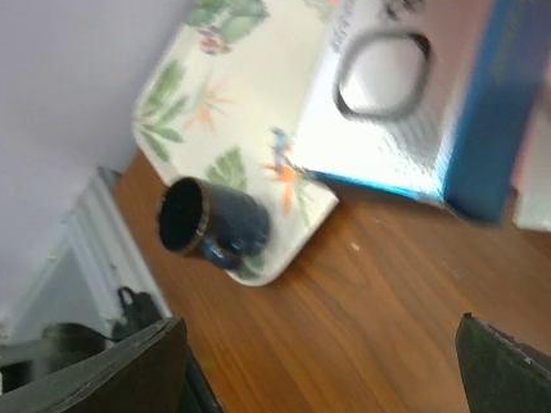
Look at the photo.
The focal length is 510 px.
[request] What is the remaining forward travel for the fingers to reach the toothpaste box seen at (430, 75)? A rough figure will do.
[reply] about 3 cm
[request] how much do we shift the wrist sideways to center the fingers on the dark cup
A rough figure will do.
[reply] 8 cm left
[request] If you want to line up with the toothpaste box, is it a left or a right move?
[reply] right
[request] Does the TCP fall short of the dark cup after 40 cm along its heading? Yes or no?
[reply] no
